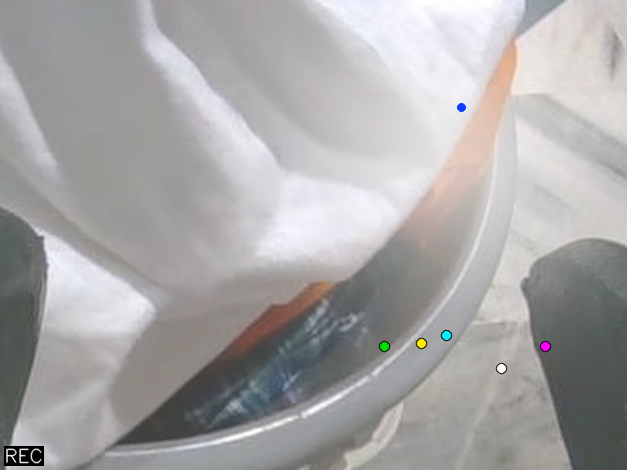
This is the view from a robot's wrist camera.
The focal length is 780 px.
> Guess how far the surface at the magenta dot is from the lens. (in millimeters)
The surface at the magenta dot sits about 106 millimeters away.
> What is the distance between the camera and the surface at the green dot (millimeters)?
Maybe 274 millimeters.
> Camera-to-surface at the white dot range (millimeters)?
That's 1017 millimeters.
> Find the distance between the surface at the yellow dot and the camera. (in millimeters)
Around 276 millimeters.
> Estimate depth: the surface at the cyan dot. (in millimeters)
Approximately 284 millimeters.
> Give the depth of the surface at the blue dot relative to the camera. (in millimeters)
Approximately 183 millimeters.
